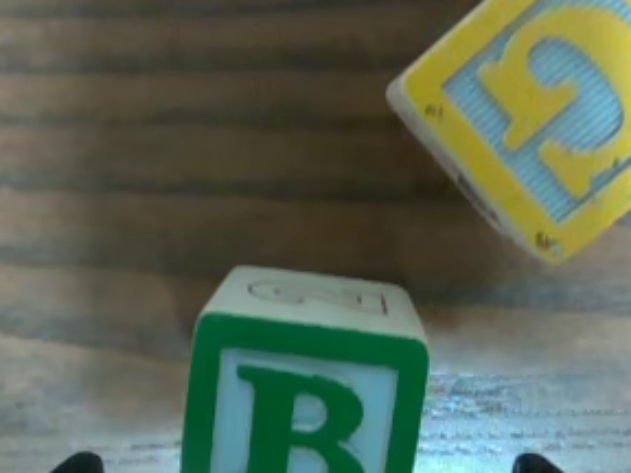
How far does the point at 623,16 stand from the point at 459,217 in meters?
0.043

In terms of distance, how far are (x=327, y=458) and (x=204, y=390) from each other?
1.8 cm

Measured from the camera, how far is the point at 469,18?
83 mm

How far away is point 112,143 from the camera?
0.386ft

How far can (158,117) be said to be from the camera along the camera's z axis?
0.383 ft

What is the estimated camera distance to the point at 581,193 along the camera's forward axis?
0.086 m

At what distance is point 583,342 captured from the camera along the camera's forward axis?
0.120 m

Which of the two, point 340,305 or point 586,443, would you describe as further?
point 586,443

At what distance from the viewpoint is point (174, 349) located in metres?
0.123

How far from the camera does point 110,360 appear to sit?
12.3 cm

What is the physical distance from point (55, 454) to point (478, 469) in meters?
0.075

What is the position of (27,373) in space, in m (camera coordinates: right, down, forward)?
(-0.051, 0.024, 0.124)

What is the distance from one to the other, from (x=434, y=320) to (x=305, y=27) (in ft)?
0.173

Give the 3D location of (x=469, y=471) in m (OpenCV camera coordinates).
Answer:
(0.027, 0.041, 0.124)

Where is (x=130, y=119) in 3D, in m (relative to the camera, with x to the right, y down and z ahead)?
(-0.031, -0.019, 0.117)

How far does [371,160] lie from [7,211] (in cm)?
6.2

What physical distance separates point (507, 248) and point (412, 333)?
3.5 cm

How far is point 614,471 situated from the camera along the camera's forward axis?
123 mm

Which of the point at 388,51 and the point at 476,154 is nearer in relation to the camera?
the point at 476,154

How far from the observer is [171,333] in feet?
0.401
